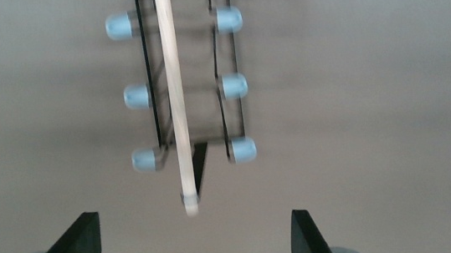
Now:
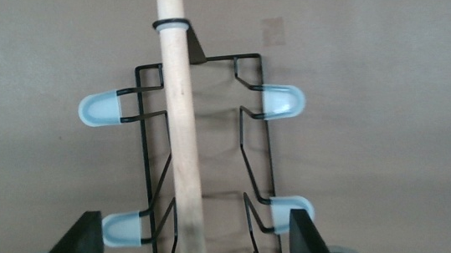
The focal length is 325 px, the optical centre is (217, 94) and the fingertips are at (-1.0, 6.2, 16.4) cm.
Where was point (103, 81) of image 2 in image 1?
[111, 5]
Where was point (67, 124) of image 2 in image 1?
[88, 40]
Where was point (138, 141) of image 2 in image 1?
[141, 51]
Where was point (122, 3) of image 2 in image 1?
out of view
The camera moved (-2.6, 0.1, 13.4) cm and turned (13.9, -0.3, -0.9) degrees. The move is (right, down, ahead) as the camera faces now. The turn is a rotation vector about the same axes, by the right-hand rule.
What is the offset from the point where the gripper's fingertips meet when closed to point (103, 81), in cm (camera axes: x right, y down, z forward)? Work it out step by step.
In image 1: (111, 5)
Lens distortion: small
With the camera's turn undone = (111, 5) rotated by (-13.9, 0.3, 0.9) degrees = (117, 84)
Parallax in x = 117 - 103 = 14 px
Pixels from centre = 117 - 217 = -100 px
Depth = (focal length * move right - pixels from centre * move ahead) / parallax = (325 * (-2.6) - (-100) * 13.4) / 14 = (-845 - (-1340)) / 14 = 495 / 14 = 35.4 cm
Right of the camera = (x - centre x) * depth / focal length = (103 - 217) * 35.4 / 325 = -12.4 cm
Down from the camera = (y - centre y) * depth / focal length = (81 - 94) * 35.4 / 325 = -1.4 cm
From the fingertips = (right, down, depth) - fingertips = (-12.4, -1.4, 35.4) - (-1.0, 6.2, 16.4) = (-11.4, -7.6, 19.0) cm
Between the fingers? no
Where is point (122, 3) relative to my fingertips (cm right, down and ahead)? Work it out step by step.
In image 1: out of view, so can't triangulate
Depth: about 34.8 cm
Right of the camera = (x - centre x) * depth / focal length = (122 - 217) * 34.8 / 325 = -10.2 cm
Down from the camera = (y - centre y) * depth / focal length = (3 - 94) * 34.8 / 325 = -9.7 cm
From the fingertips = (right, down, depth) - fingertips = (-10.2, -9.7, 34.8) - (-1.0, 6.2, 16.4) = (-9.2, -15.9, 18.4) cm
Between the fingers? no
